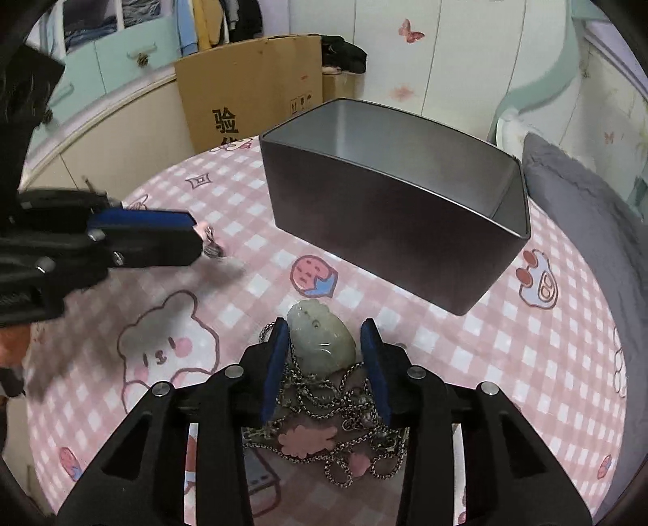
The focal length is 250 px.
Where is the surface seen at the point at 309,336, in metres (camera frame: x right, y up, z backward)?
(-0.006, -0.035, -0.117)

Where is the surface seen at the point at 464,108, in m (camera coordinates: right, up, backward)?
(0.701, 0.769, -0.918)

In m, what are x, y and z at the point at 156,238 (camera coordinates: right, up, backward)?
(-0.067, 0.010, -0.085)

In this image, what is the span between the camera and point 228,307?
13.3cm

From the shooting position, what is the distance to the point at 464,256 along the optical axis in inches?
3.91

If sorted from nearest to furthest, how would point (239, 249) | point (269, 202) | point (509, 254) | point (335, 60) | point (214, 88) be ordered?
point (509, 254)
point (239, 249)
point (269, 202)
point (214, 88)
point (335, 60)

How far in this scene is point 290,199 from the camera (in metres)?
0.141

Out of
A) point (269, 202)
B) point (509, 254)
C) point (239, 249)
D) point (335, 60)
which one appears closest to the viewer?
point (509, 254)

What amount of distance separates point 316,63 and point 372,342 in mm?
941

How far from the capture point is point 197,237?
0.328 ft

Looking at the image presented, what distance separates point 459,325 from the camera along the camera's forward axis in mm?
125

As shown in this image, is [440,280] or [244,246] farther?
[244,246]

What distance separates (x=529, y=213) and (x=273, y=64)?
0.703 meters

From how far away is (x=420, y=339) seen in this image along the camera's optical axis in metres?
0.121

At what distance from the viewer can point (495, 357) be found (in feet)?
0.363

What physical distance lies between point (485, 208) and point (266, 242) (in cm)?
16.3

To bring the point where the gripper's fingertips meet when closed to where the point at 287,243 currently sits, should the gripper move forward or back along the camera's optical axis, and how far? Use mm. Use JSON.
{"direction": "forward", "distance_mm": 32}

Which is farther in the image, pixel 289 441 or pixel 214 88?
pixel 214 88

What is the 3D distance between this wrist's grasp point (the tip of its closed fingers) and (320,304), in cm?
1.6

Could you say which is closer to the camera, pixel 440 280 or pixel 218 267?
pixel 440 280

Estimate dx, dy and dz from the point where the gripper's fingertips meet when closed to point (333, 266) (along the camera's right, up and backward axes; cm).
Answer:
(0.6, 3.5, -2.1)

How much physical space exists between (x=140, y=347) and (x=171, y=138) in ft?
3.114

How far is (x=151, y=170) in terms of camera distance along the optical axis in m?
0.729

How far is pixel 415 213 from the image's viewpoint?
3.94 inches

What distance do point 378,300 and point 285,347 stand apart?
0.061 metres

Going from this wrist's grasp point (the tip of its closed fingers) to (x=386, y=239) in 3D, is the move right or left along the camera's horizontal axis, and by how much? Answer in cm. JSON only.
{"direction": "right", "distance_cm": 3.0}

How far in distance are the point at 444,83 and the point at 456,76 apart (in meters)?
0.077
